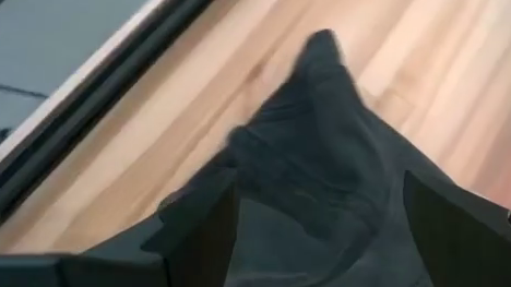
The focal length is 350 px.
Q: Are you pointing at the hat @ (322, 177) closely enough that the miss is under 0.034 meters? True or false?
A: False
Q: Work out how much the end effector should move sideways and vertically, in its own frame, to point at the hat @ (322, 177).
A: Shift 1.1 centimeters right and 6.4 centimeters down.
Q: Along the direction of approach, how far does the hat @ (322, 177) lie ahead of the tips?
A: The hat @ (322, 177): 12.5 centimeters.
